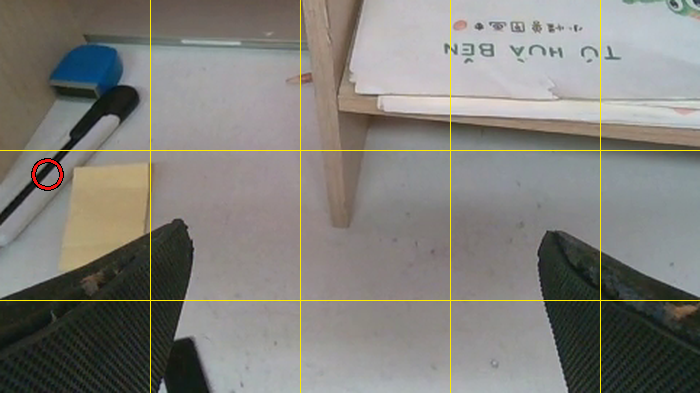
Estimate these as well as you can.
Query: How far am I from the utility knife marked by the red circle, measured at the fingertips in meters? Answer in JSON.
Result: {"result_m": 0.333}
